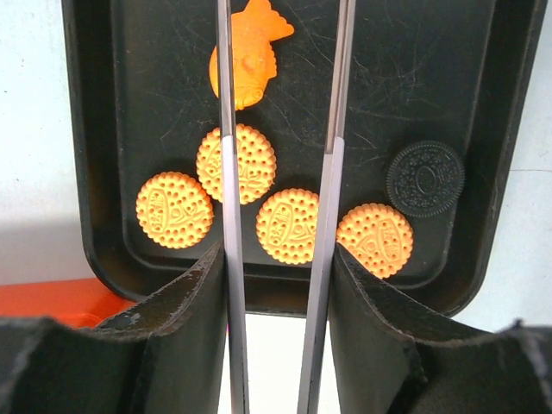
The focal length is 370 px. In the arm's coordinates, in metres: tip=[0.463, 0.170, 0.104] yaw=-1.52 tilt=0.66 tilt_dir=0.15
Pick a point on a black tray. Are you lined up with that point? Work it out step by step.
Black tray: at (443, 51)
Spot straight below the gripper: (290, 205)
Error right in the image ≈ 0.085 m
Error up in the image ≈ 0.088 m
Image right, in the arm's axes = (cos(yaw), sin(yaw)) = (cos(-1.52), sin(-1.52)) = (0.051, -0.999)
Image up, in the arm's axes = (-sin(yaw), cos(yaw)) = (0.999, 0.051)
Move = error right · image right + error up · image up = 0.085 · (0.051, -0.999) + 0.088 · (0.999, 0.051) = (0.092, -0.080) m
Target = tip + move = (0.463, 0.170) + (0.092, -0.080) = (0.555, 0.090) m
Distance to move = √(0.092² + (-0.080)²) = 0.122 m
Lined up (within 0.02 m)? 0.122 ≥ 0.02, so no
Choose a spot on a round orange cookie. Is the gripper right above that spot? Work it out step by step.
Round orange cookie: at (174, 211)
Spot straight below the gripper: (290, 205)
Error right in the image ≈ -0.071 m
Error up in the image ≈ -0.004 m
Image right, in the arm's axes = (cos(yaw), sin(yaw)) = (cos(-1.52), sin(-1.52)) = (0.051, -0.999)
Image up, in the arm's axes = (-sin(yaw), cos(yaw)) = (0.999, 0.051)
Move = error right · image right + error up · image up = -0.071 · (0.051, -0.999) + (-0.004) · (0.999, 0.051) = (-0.008, 0.071) m
Target = tip + move = (0.463, 0.170) + (-0.008, 0.071) = (0.455, 0.241) m
Distance to move = √((-0.008)² + 0.071²) = 0.071 m
Lined up (within 0.02 m)? 0.071 ≥ 0.02, so no
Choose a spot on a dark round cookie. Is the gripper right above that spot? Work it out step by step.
Dark round cookie: at (426, 174)
Spot straight below the gripper: (290, 205)
Error right in the image ≈ 0.078 m
Error up in the image ≈ 0.019 m
Image right, in the arm's axes = (cos(yaw), sin(yaw)) = (cos(-1.52), sin(-1.52)) = (0.051, -0.999)
Image up, in the arm's axes = (-sin(yaw), cos(yaw)) = (0.999, 0.051)
Move = error right · image right + error up · image up = 0.078 · (0.051, -0.999) + 0.019 · (0.999, 0.051) = (0.023, -0.077) m
Target = tip + move = (0.463, 0.170) + (0.023, -0.077) = (0.486, 0.093) m
Distance to move = √(0.023² + (-0.077)²) = 0.080 m
Lined up (within 0.02 m)? 0.080 ≥ 0.02, so no
